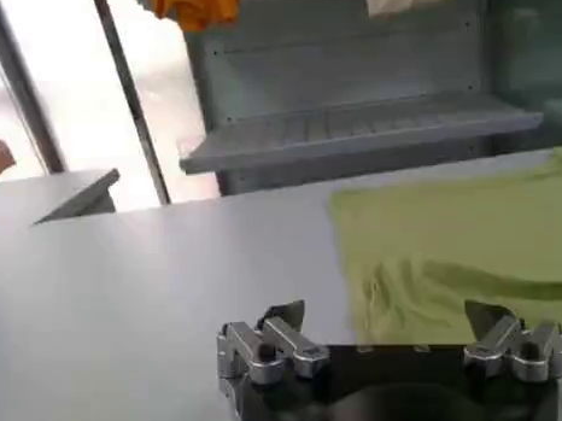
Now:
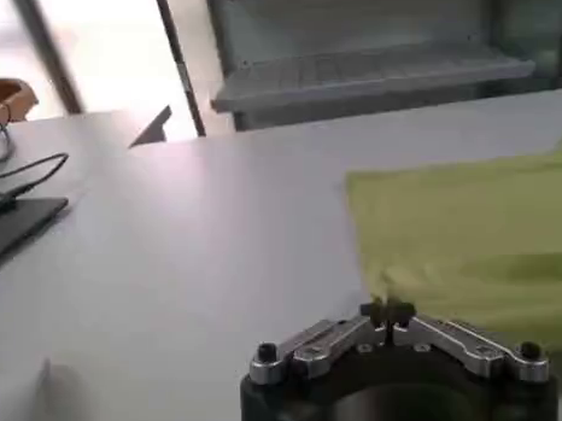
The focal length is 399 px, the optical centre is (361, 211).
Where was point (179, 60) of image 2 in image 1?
[139, 118]
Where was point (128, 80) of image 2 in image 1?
[113, 138]
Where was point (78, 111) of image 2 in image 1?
[61, 170]
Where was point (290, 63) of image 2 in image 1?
[277, 118]
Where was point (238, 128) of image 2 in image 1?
[222, 188]
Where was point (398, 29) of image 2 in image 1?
[393, 82]
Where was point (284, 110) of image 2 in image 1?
[271, 168]
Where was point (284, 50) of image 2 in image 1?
[271, 105]
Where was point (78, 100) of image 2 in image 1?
[61, 160]
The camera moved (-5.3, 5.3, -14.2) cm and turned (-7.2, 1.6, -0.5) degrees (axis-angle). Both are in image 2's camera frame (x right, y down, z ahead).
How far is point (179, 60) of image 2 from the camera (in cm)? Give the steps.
In image 1: (139, 118)
Lens distortion: small
Corrected for the turn = (139, 118) rotated by (7.2, -1.6, 0.5) degrees = (116, 59)
Parallax in x = 116 - 179 = -63 px
Pixels from centre = 116 - 361 = -245 px
Depth = (focal length · move right - pixels from centre · move ahead) / parallax = (399 · (-5.3) - (-245) · (-14.2)) / (-63) = (-2114.7 - 3479) / (-63) = -5593.7 / (-63) = 88.8 cm
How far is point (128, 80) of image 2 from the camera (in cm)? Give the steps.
In image 1: (113, 138)
Lens distortion: small
Corrected for the turn = (113, 138) rotated by (7.2, -1.6, 0.5) degrees = (90, 80)
Parallax in x = 90 - 128 = -38 px
Pixels from centre = 90 - 361 = -271 px
Depth = (focal length · move right - pixels from centre · move ahead) / parallax = (399 · (-5.3) - (-271) · (-14.2)) / (-38) = (-2114.7 - 3848.2) / (-38) = -5962.9 / (-38) = 156.9 cm
